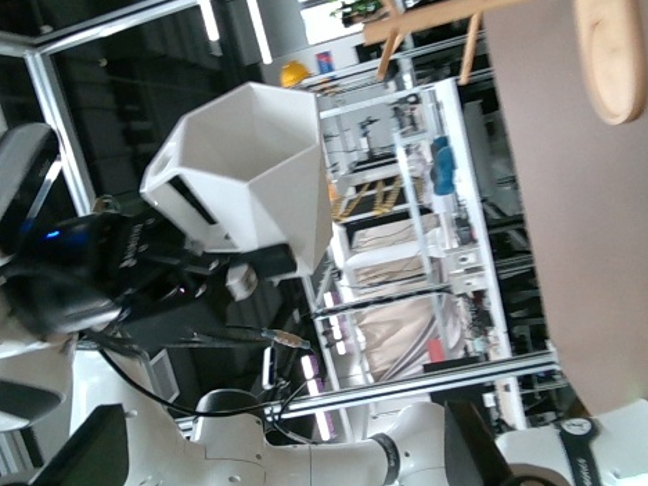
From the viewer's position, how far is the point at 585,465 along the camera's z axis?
0.743 metres

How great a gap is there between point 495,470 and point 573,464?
0.747 metres

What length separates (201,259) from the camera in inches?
13.68

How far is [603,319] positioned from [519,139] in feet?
1.535

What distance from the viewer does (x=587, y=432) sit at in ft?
2.576

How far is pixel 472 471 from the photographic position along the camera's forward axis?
0.396 ft

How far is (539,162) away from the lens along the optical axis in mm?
1118

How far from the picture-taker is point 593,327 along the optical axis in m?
1.027

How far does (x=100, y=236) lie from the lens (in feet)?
1.116

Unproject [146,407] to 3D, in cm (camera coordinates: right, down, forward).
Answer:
(-17.3, 16.0, 52.7)

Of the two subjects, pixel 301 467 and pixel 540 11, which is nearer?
pixel 301 467

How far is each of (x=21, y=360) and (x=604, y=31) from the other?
26.74 inches

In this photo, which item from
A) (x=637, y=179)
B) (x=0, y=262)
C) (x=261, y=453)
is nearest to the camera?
(x=0, y=262)

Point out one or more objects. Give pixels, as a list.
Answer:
- cup [248, 165]

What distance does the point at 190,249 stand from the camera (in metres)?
0.357

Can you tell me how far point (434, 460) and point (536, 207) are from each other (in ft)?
2.266

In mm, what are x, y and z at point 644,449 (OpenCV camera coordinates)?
(436, 281, 741)

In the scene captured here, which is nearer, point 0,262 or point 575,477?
point 0,262
